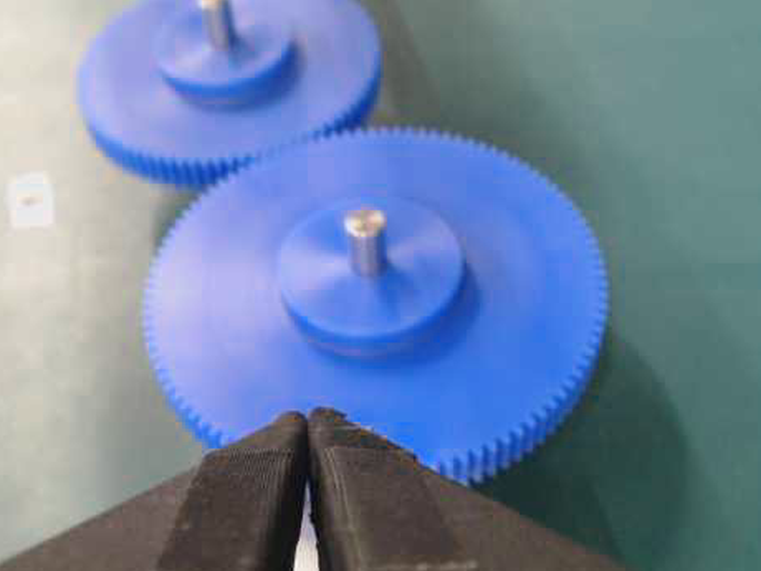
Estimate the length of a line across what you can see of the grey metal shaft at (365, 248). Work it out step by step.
True span: about 2.1 cm
Edges: (364, 207), (366, 275)
Apparent span = sqrt((366 - 364)^2 + (275 - 207)^2) = 68 px
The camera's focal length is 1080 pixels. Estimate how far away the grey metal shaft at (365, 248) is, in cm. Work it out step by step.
Depth = focal length * true span / apparent span = 1080 * 2.1 / 68 = 33.4 cm
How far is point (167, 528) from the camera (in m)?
0.10
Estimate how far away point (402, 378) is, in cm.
32.3
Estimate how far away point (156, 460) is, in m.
0.38
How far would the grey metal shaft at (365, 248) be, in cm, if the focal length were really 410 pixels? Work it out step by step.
Depth = focal length * true span / apparent span = 410 * 2.1 / 68 = 12.7 cm
